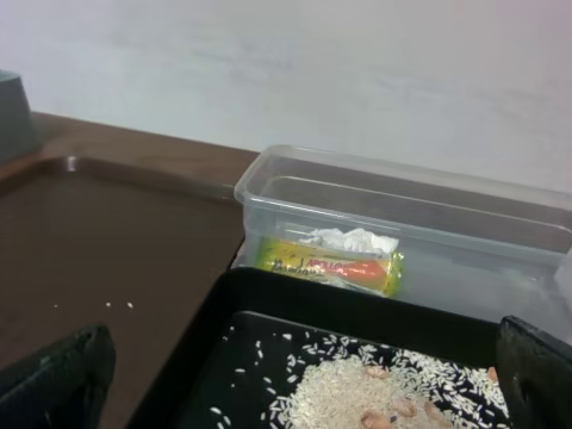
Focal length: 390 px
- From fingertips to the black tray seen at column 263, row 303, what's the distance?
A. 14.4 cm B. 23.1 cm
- B.
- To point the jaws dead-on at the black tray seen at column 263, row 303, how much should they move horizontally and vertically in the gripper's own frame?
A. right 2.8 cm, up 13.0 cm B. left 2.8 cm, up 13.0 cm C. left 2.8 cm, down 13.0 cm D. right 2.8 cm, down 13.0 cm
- C.
